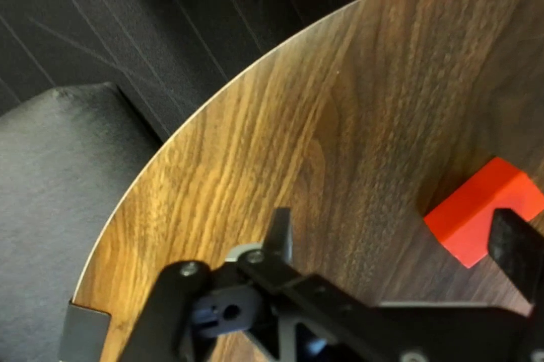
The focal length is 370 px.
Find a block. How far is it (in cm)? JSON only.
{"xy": [499, 187], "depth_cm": 20.7}
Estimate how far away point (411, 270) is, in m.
0.257
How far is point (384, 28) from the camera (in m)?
0.199
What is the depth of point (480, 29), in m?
0.203
